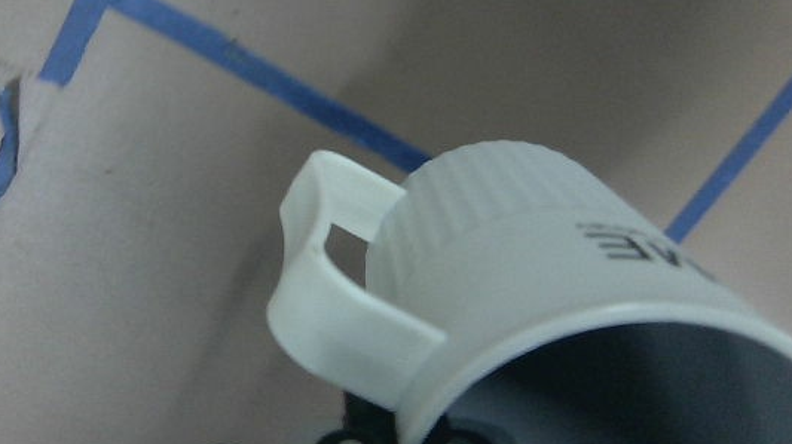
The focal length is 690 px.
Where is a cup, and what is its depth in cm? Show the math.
Pixel: (525, 306)
Opposite edges: (268, 311), (767, 323)
Apparent span = √((767 − 268)² + (323 − 311)²) = 499 px
Real span ≈ 9.0 cm
Distance = focal length × real span / apparent span = 690 × 9.0 / 499 = 12.4 cm
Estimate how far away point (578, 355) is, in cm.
19.5
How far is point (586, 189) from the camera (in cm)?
17.2
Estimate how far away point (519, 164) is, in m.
0.180
